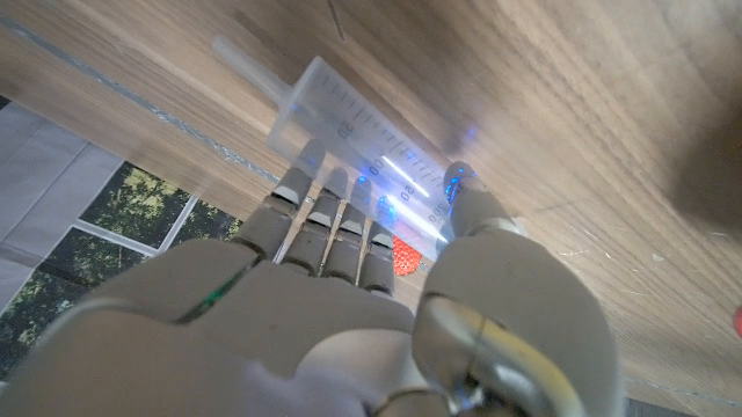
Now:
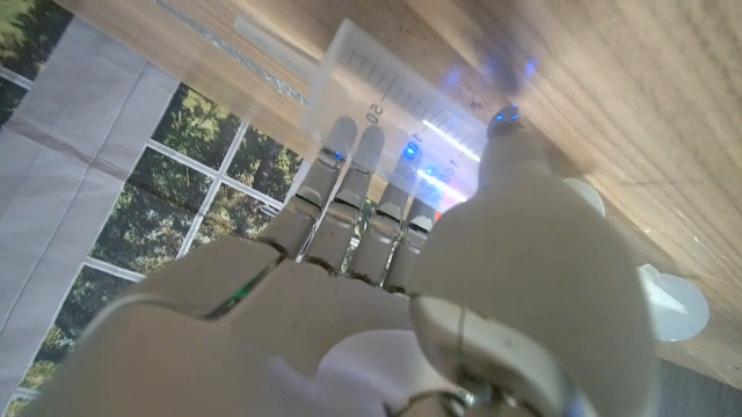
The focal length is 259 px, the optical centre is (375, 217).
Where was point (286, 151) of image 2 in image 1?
[238, 223]
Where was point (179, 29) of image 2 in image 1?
[124, 107]
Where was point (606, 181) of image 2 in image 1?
[525, 210]
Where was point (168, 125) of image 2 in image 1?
[103, 204]
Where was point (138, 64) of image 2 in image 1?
[78, 145]
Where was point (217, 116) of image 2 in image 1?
[163, 192]
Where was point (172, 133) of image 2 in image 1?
[107, 212]
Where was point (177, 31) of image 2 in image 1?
[123, 109]
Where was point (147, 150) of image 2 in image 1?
[73, 231]
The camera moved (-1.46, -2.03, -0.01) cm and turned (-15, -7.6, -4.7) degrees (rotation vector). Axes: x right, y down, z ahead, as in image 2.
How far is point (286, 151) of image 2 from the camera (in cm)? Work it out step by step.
In image 1: (238, 223)
Lens distortion: small
Without the rotation = (238, 223) rotated by (15, 7.6, 4.7) degrees = (278, 146)
Shift in x = 278 - 286 = -8 px, too small to triangulate
Depth ≈ 50.9 cm
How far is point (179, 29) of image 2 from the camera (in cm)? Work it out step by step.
In image 1: (124, 107)
Lens distortion: small, but non-square pixels can throw off triangulation
Depth ≈ 26.2 cm
